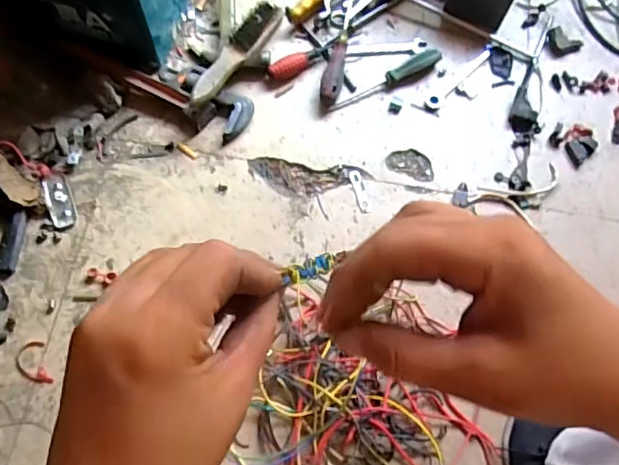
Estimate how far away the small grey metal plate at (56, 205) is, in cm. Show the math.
Edge pixels: (50, 175), (68, 228)
Physical span across the line of sight ≈ 7.6 cm
Apparent span = sqrt((68 - 50)^2 + (228 - 175)^2) = 56 px
Focal length ≈ 550 px
Depth = focal length * physical span / apparent span = 550 * 7.6 / 56 = 74.6 cm
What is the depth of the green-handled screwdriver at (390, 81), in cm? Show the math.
Edge pixels: (336, 110), (434, 48)
Physical span across the line of sight ≈ 17.6 cm
Apparent span = sqrt((434 - 336)^2 + (110 - 48)^2) = 116 px
Depth = focal length * physical span / apparent span = 550 * 17.6 / 116 = 83.4 cm
